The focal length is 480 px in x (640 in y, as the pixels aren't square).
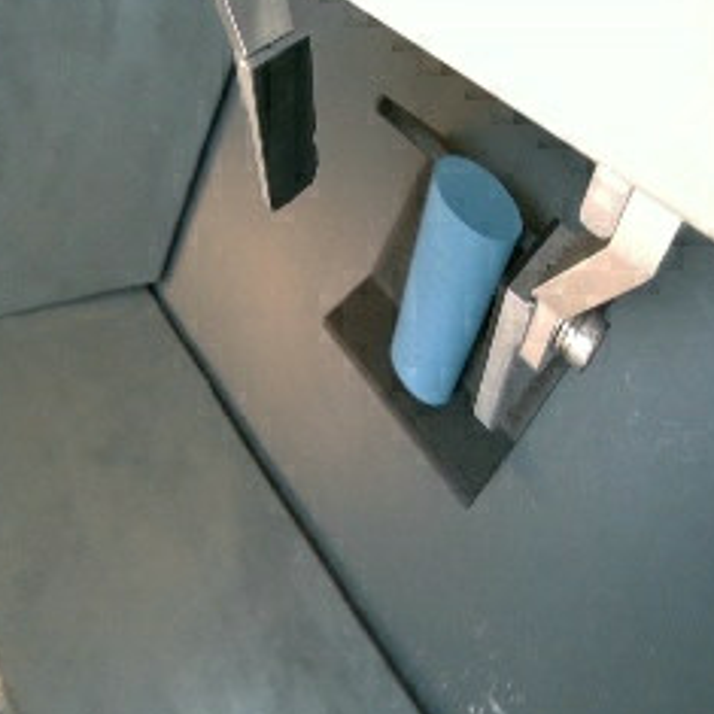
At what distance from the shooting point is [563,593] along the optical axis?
26.4cm

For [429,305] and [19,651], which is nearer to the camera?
[429,305]

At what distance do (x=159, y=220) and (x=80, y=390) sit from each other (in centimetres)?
12.6

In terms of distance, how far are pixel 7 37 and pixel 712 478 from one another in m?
0.485

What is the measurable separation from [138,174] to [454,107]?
0.257 metres

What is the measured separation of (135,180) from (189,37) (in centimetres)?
9.7

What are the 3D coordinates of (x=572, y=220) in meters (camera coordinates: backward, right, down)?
(-0.249, 0.114, -0.054)

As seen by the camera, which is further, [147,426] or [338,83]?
[147,426]

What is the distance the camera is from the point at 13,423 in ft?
1.264

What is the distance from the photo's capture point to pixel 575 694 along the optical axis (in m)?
0.264

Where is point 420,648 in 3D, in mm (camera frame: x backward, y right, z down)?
(-315, 43, 148)

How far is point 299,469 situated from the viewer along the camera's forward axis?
0.360m

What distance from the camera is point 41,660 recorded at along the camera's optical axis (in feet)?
1.057

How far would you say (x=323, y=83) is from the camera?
322 millimetres

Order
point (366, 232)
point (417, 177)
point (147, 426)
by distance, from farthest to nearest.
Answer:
point (147, 426) → point (366, 232) → point (417, 177)

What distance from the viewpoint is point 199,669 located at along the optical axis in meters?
0.319

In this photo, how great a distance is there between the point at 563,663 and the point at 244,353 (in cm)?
27.3

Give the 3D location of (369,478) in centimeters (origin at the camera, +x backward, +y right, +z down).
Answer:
(-32.7, 0.8, 6.3)

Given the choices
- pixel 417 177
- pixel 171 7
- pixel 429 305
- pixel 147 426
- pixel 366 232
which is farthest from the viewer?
pixel 147 426

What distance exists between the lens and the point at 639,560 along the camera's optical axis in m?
0.243

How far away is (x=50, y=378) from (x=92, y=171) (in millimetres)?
136

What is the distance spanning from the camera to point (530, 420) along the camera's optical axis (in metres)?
0.264

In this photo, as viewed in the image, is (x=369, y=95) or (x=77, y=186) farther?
(x=77, y=186)
